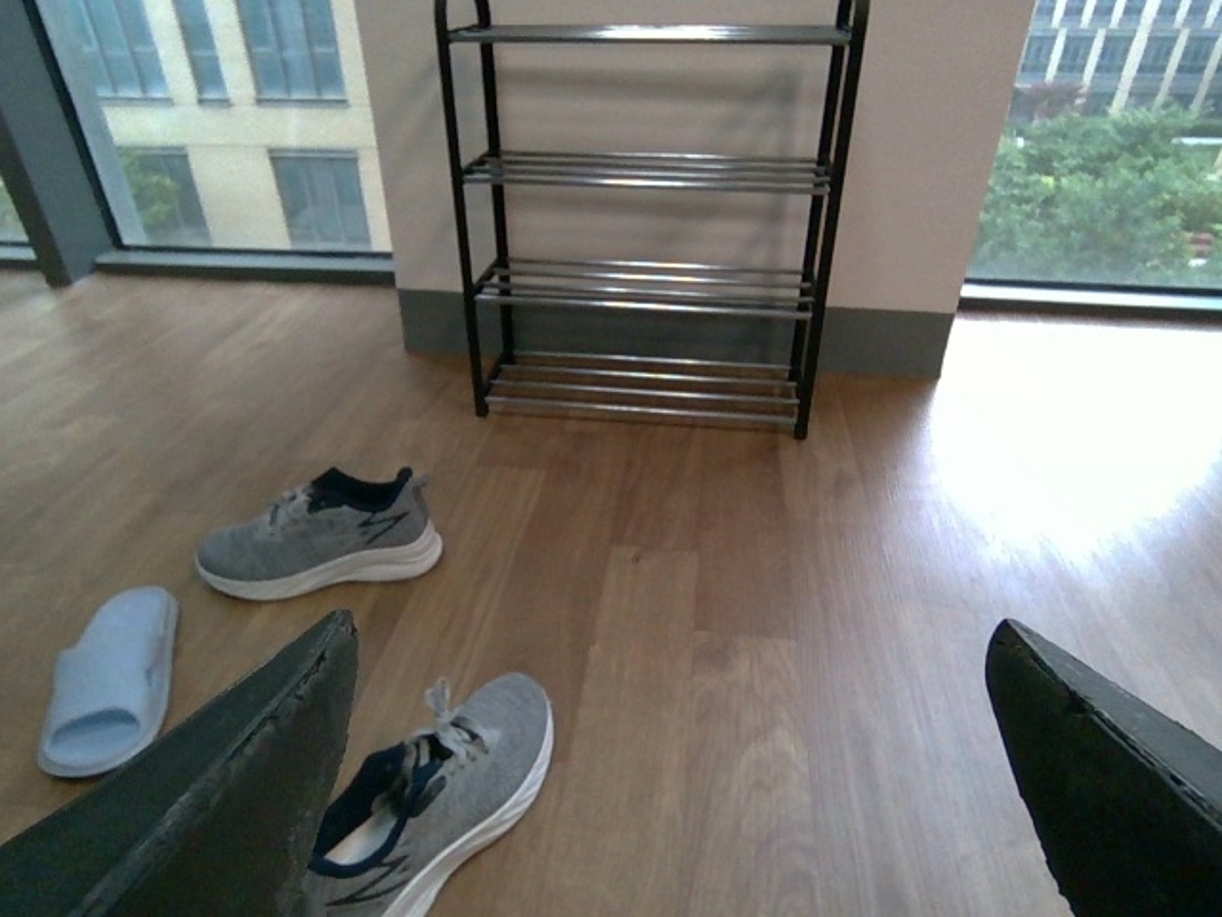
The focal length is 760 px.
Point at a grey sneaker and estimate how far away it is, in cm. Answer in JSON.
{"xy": [337, 530], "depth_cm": 81.9}
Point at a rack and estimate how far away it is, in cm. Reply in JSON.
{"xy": [527, 381], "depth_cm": 126.0}
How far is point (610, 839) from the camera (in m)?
0.60
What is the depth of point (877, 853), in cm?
59.0
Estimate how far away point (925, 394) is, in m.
1.25
